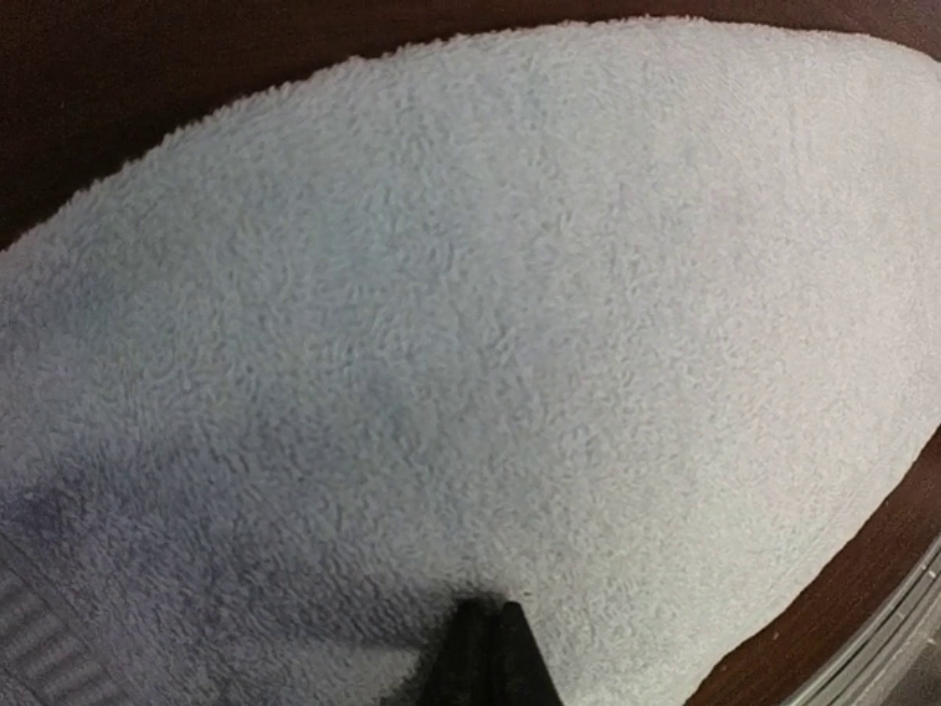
Approach-axis distance from fingertips to the towel seen at (550, 319), please. Tell me briefly. 0.016 m more.
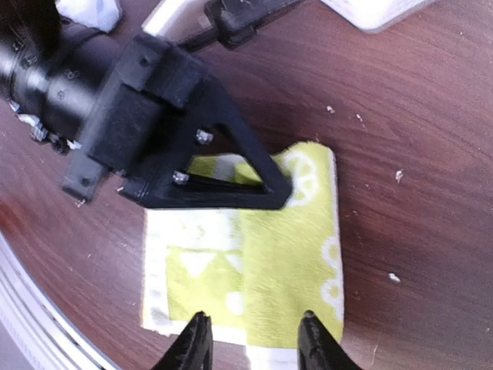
Approach-axis distance from fingertips to the towel seen at (254, 269), please. Tell me briefly. 0.045 m more.
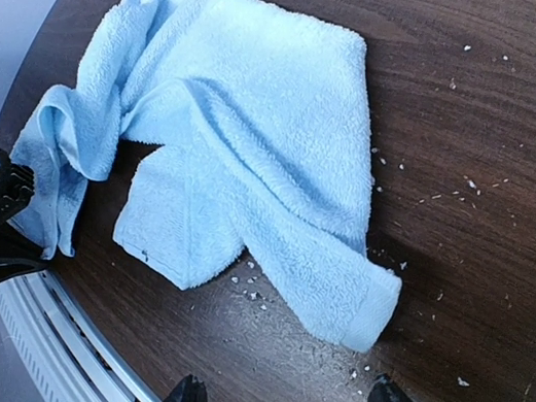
Approach-axis distance from fingertips to the towel seen at (248, 87), please. Tell me briefly. 0.142 m more.
